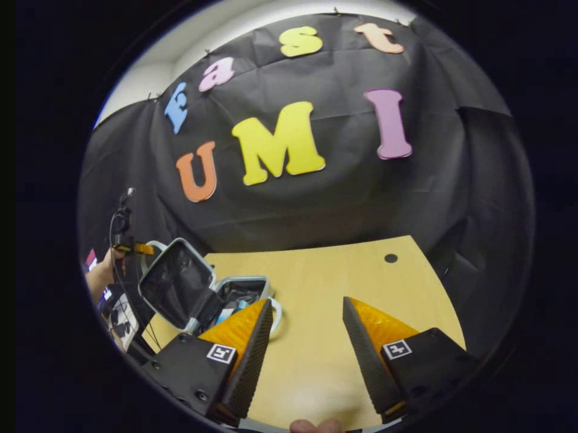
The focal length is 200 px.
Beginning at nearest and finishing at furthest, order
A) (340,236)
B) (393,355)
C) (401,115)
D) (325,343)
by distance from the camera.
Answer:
(393,355)
(325,343)
(401,115)
(340,236)

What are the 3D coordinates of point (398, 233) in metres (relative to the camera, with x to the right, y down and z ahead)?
(0.502, 0.079, 0.810)

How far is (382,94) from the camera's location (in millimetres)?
577

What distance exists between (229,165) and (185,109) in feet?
1.537

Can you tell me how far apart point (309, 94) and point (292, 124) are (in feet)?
0.547

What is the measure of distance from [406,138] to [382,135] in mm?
103

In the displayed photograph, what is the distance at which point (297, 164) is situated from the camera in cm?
78.7

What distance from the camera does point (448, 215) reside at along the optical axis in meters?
0.715

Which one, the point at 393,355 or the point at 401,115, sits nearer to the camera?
the point at 393,355

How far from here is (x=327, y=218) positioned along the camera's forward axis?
0.851 m

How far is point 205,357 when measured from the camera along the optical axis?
0.059 meters

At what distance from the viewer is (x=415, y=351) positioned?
5.3cm

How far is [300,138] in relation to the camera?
2.424ft

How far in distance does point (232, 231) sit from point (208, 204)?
20.6 cm

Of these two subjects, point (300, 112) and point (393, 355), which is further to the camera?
point (300, 112)

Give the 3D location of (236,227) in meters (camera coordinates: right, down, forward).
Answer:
(-0.264, 0.055, 0.967)

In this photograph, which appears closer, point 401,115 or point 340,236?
point 401,115

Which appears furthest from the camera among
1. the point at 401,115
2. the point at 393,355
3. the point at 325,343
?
the point at 401,115

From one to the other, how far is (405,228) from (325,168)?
0.473m

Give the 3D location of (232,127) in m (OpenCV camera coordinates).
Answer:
(-0.252, -0.453, 0.772)

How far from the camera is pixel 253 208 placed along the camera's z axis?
908 millimetres

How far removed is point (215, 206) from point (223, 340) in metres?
0.939

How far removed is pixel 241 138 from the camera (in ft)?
2.578
